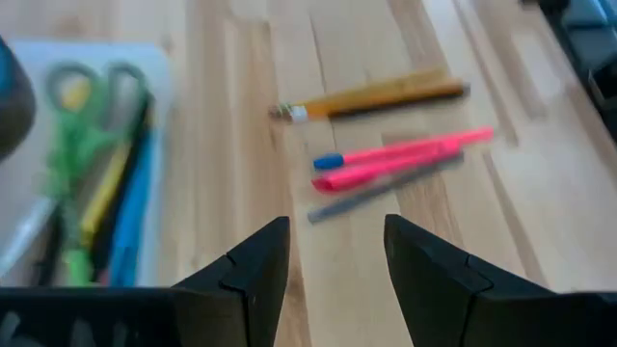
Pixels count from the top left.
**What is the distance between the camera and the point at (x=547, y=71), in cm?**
33.2 centimetres

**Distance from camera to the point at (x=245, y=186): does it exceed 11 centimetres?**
yes

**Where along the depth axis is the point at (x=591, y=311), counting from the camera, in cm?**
3.7 centimetres

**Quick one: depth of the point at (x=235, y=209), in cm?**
24.8 centimetres

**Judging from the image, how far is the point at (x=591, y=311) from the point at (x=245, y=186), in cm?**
23.6 centimetres

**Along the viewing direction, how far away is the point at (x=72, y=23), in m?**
0.303 metres

